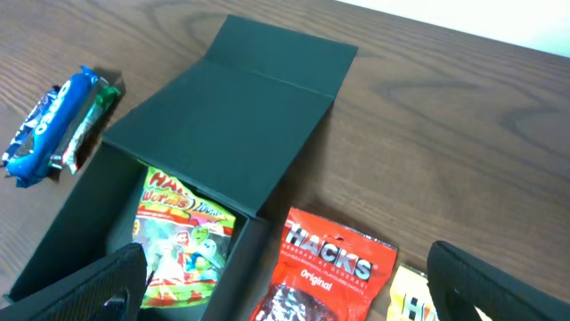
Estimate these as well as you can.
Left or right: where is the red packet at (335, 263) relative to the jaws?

right

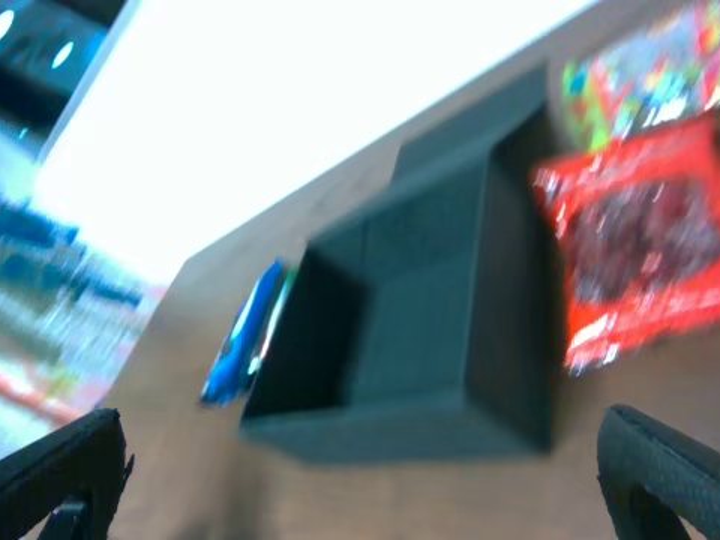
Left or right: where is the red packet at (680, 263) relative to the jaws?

right

